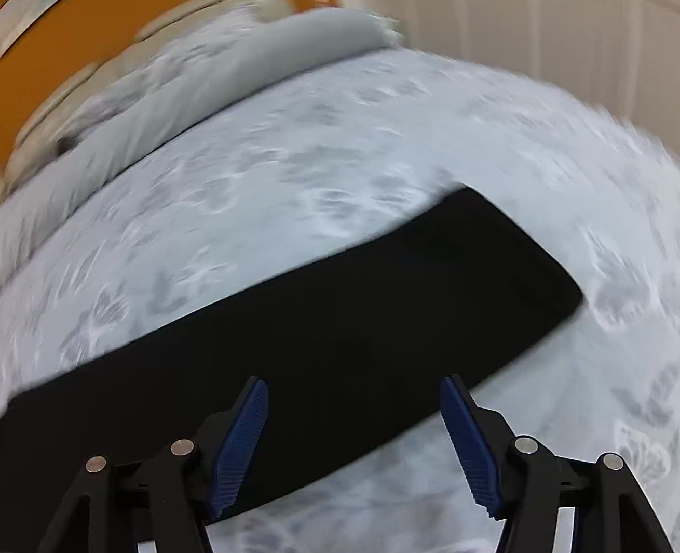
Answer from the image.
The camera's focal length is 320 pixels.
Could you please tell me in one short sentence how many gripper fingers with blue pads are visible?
There are two gripper fingers with blue pads.

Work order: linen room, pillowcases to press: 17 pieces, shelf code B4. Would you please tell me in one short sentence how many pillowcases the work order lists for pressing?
The work order lists 17 pieces for pressing.

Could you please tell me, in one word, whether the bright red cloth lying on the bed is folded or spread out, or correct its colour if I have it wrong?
Black

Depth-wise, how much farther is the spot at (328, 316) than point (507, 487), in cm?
15.1 cm

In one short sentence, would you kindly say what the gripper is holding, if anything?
The gripper isn't holding anything, as its fingers are open with nothing gripped between them.

